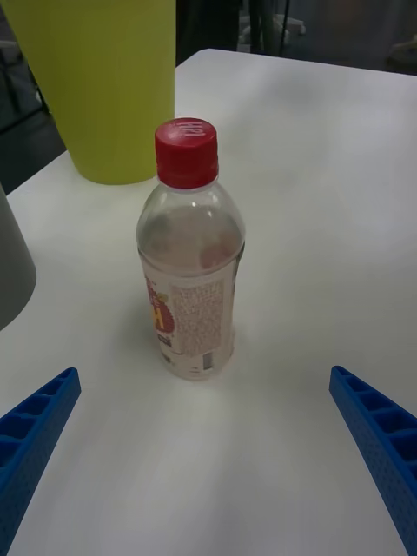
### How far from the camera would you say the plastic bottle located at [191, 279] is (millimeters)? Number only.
200

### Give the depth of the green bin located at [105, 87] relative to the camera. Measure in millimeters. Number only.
387

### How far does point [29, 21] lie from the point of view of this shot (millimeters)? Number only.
336

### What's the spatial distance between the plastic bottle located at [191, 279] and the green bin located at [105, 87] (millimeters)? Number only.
307

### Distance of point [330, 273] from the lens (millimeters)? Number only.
384

